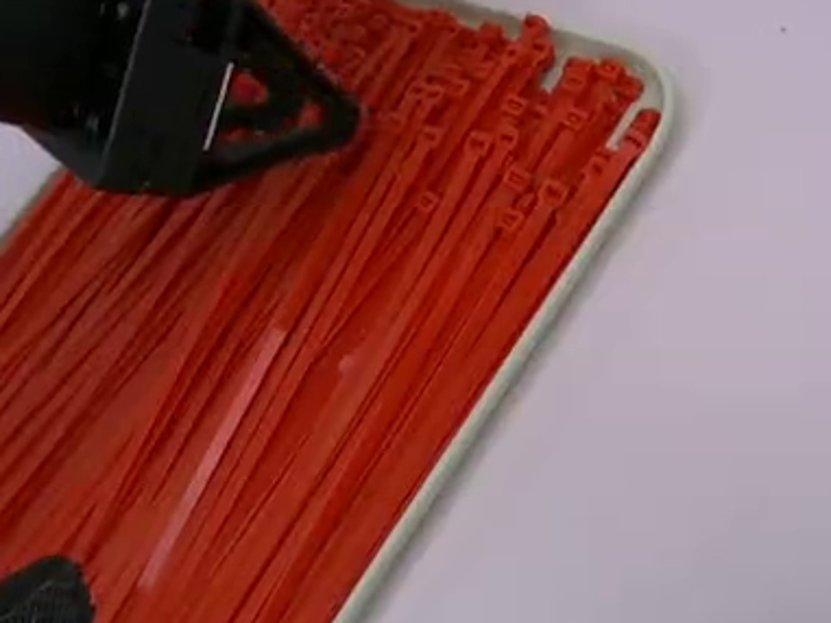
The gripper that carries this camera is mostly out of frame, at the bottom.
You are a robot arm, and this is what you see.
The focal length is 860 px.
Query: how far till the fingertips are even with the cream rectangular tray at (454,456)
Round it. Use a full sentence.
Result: The fingertips would draw level with the cream rectangular tray at (454,456) after a forward move of 15 cm.
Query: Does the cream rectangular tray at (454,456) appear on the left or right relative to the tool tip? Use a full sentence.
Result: Relative to the gripper, the cream rectangular tray at (454,456) is on the left.
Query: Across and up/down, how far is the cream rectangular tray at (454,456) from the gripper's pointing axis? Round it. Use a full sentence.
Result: The alignment correction needed for the cream rectangular tray at (454,456) in the tool frame is 1 cm left and 10 cm down.
